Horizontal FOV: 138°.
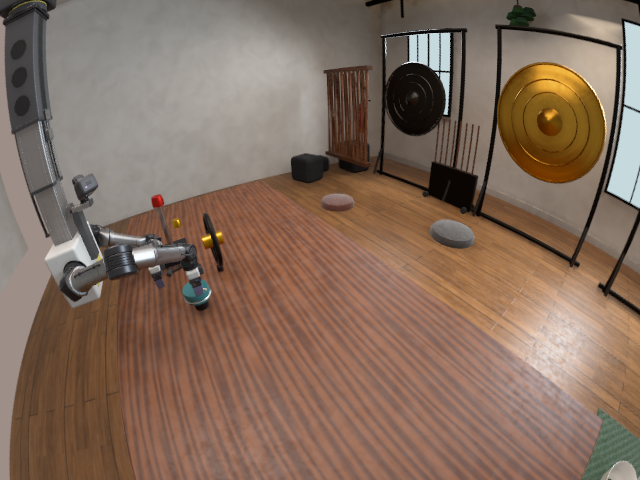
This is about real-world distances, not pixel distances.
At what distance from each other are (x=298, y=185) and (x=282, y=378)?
4.216 meters

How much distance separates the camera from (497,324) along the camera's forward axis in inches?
72.84

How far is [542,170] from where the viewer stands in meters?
2.361

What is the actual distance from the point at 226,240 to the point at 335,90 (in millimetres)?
4103

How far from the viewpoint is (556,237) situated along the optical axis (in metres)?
2.991

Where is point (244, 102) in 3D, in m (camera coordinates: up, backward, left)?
(2.532, -4.322, 1.391)

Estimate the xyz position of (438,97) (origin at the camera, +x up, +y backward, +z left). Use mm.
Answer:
(2144, -3336, -1783)

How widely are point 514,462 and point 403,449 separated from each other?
1.254ft

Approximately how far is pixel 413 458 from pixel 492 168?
5156 mm

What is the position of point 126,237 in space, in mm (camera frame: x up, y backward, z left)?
(14, -1189, 1057)

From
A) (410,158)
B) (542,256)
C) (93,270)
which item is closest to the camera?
(93,270)

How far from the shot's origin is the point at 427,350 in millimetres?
891

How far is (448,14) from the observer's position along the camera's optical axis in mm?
3499

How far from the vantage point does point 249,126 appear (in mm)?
4595

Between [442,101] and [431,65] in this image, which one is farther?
[431,65]

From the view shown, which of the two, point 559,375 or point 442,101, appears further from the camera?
point 442,101

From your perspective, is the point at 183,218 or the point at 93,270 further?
the point at 183,218

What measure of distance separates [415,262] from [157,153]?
435.7cm

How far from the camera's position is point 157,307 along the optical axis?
1100 millimetres

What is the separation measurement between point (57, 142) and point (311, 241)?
15.402ft

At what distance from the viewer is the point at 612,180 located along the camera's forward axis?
7.154 ft

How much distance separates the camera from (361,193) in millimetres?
4354

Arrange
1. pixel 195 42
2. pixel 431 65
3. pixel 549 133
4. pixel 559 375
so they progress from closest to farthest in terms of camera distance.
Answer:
pixel 559 375
pixel 549 133
pixel 195 42
pixel 431 65
